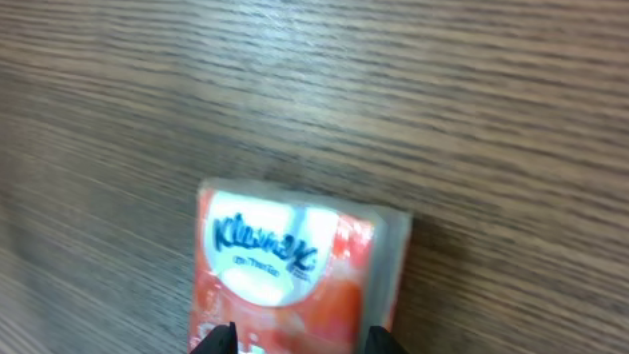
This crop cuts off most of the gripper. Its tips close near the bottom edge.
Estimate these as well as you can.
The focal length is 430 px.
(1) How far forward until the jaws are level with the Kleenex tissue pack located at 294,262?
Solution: 1.1 centimetres
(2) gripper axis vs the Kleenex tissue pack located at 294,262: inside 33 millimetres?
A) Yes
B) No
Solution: A)
